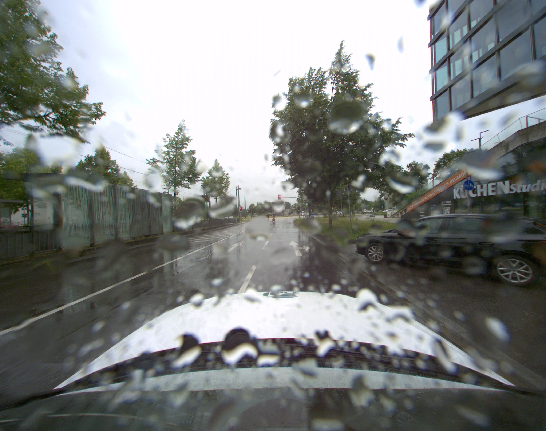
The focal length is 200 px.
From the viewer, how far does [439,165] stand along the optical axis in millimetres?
69705

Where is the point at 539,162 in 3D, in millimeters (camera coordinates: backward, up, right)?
(-22257, 5565, 28576)

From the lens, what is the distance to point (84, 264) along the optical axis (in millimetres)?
6884

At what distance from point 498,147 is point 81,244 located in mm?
26119

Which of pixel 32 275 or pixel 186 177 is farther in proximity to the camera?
pixel 186 177

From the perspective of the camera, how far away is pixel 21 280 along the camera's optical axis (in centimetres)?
525

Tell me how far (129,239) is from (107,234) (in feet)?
5.92

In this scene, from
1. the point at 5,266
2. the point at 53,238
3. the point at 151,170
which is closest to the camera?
the point at 5,266

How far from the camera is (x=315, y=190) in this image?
24.0 m

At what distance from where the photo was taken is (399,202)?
66.0m

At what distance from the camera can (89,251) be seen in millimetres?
7898

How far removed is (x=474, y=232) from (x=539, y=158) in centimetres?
3031

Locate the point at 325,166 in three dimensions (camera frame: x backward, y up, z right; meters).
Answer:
(-13.80, 3.17, 3.32)

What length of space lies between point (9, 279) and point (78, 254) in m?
2.32

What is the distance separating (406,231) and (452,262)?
1.15 metres

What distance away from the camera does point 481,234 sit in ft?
14.3

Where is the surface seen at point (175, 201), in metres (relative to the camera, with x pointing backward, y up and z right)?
(-15.70, 1.01, -7.79)

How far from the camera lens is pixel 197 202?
2241 cm

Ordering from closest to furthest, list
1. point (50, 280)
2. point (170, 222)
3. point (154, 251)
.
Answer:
point (50, 280), point (154, 251), point (170, 222)

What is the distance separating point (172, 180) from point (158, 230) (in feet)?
16.7

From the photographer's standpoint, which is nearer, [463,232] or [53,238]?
[463,232]

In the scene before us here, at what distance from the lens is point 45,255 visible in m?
6.48
